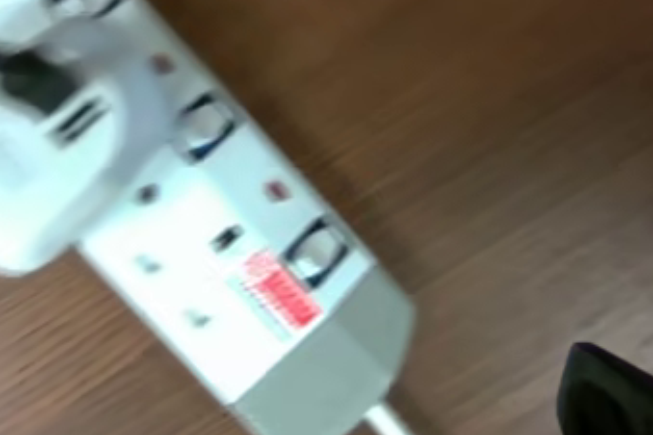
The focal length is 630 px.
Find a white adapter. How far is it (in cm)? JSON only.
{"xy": [12, 176], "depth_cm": 15.7}
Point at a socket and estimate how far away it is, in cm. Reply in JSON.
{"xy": [226, 222], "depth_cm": 19.4}
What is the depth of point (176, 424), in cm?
21.8
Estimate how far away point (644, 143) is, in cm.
23.0
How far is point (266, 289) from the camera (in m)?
0.196
